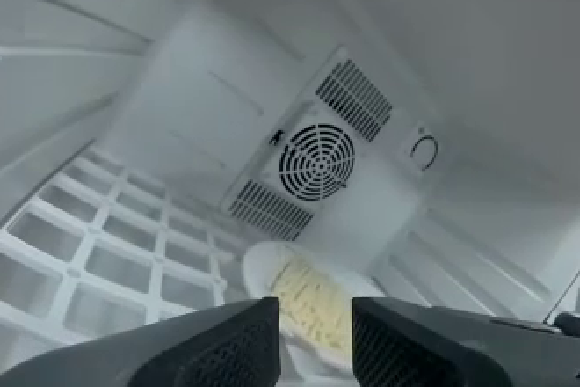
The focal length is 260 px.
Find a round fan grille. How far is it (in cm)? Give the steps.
Location: (319, 155)
Endpoints: (301, 200), (332, 123)
Size in the image = sqrt((332 - 301)^2 + (200 - 123)^2) = 83 px
Real size: about 8.3 cm
Depth = focal length * real size / size in the image = 260 * 8.3 / 83 = 26.0 cm
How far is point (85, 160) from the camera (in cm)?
14.3
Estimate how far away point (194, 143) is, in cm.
21.5
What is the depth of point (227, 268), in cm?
16.4
